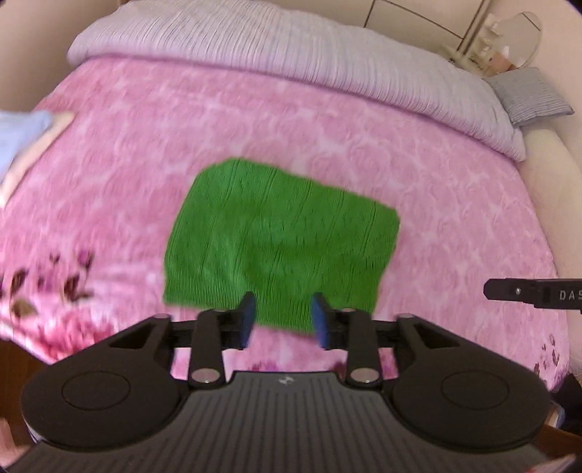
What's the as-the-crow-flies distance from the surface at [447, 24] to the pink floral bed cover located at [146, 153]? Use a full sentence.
The straight-line distance between the surface at [447, 24] and the pink floral bed cover located at [146, 153] is 2094 millimeters.
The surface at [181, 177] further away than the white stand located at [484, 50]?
Nope
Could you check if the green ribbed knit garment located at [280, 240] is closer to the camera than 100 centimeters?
Yep
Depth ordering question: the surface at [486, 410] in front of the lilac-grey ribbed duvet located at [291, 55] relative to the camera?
Yep
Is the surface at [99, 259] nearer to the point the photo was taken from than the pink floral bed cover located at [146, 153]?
Yep
